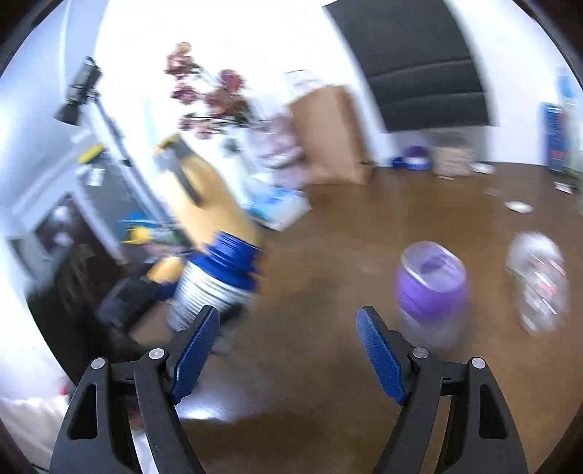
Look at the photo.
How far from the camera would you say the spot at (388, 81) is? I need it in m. approximately 0.310 m
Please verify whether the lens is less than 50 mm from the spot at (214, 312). no
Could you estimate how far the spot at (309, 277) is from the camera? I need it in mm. approximately 351 mm
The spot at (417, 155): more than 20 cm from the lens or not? yes
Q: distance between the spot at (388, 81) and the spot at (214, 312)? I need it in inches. approximately 18.3 in
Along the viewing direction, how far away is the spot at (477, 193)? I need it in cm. approximately 30.5 cm
